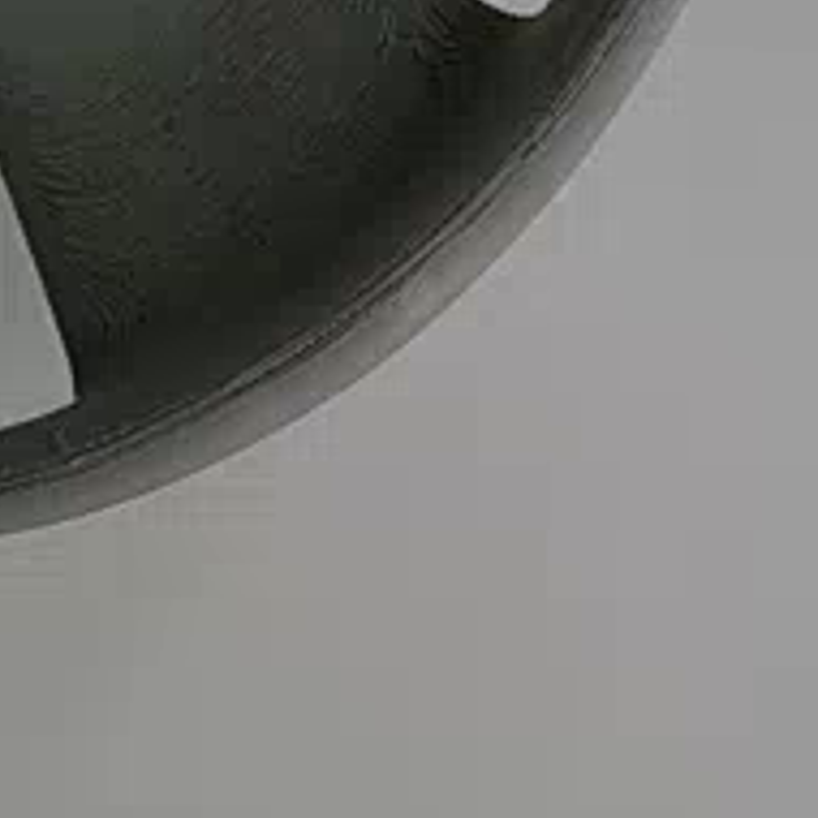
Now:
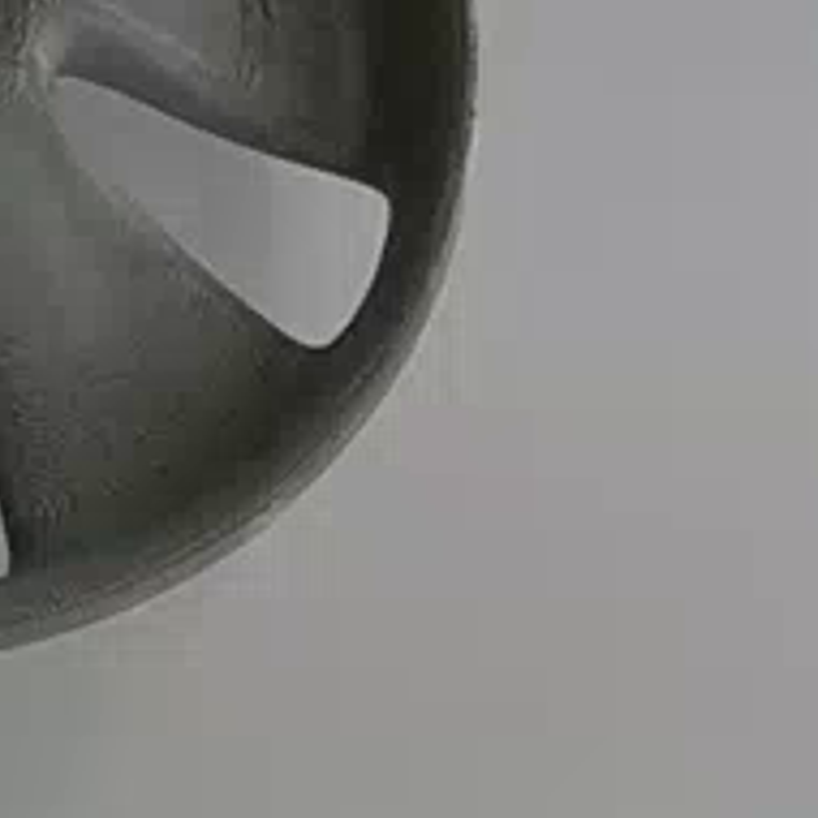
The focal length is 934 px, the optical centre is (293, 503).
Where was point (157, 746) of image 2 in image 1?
[94, 790]
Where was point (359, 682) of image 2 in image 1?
[365, 750]
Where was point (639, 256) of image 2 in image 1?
[794, 268]
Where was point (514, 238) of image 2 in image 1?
[637, 225]
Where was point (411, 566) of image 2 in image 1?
[453, 611]
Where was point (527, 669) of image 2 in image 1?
[587, 768]
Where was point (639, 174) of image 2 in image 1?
[805, 169]
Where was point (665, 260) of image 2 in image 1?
out of view
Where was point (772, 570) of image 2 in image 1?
out of view
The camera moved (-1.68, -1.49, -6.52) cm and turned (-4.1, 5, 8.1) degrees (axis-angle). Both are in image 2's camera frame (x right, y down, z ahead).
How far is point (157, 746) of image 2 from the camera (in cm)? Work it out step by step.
In image 1: (94, 790)
Lens distortion: small
Corrected for the turn = (94, 790) rotated by (4.1, -5, -8.1) degrees = (50, 754)
Shift in x = 50 - 157 = -107 px
Pixels from centre = 50 - 293 = -243 px
Depth = (focal length * move right - pixels from centre * move ahead) / shift = (934 * (-1.68) - (-243) * (-6.52)) / (-107) = (-1569.12 - 1584.36) / (-107) = -3153.48 / (-107) = 29.5 cm
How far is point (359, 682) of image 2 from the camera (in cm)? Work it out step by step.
In image 1: (365, 750)
Lens distortion: small
Corrected for the turn = (365, 750) rotated by (4.1, -5, -8.1) degrees = (312, 672)
Shift in x = 312 - 359 = -47 px
Pixels from centre = 312 - 293 = 19 px
Depth = (focal length * move right - pixels from centre * move ahead) / shift = (934 * (-1.68) - 19 * (-6.52)) / (-47) = (-1569.12 - (-123.88)) / (-47) = -1445.24 / (-47) = 30.7 cm
